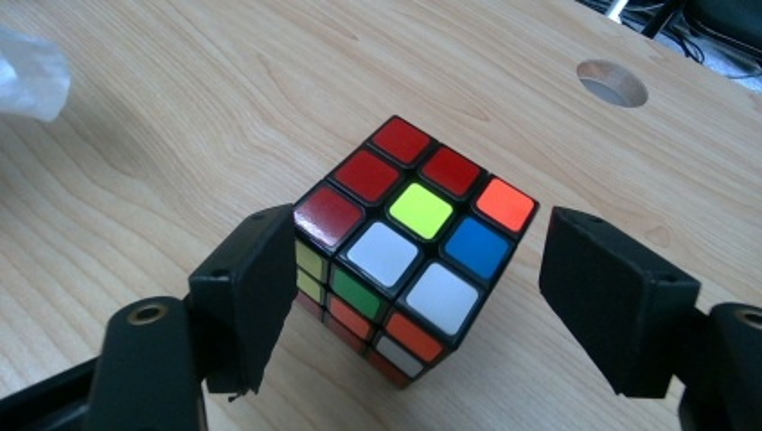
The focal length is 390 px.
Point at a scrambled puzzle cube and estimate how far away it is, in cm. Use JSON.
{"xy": [410, 219], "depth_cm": 8.9}
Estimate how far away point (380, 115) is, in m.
0.210
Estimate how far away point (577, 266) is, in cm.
8.6
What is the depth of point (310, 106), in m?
0.206
